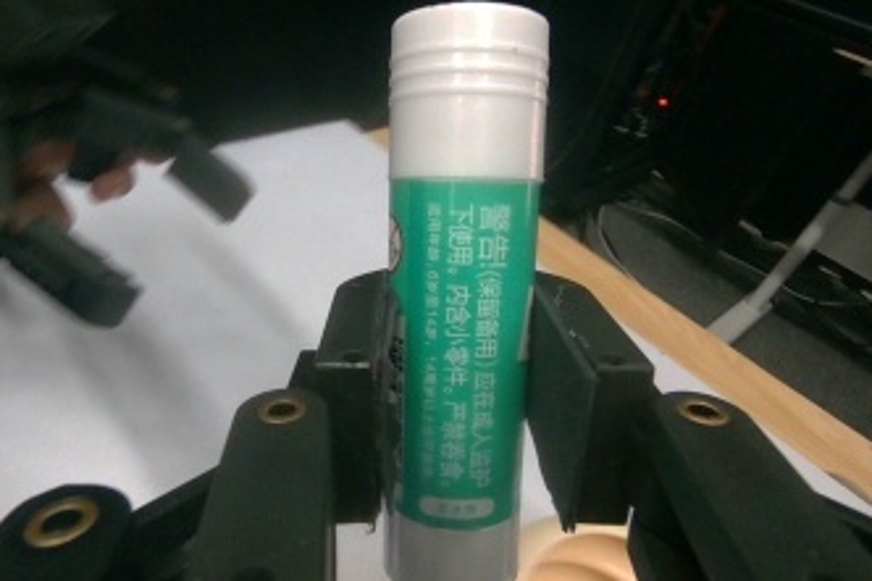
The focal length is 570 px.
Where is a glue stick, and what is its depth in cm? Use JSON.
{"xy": [468, 48], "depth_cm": 8.5}
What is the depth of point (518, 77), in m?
0.087
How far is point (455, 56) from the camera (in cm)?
8.5
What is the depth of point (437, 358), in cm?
9.1
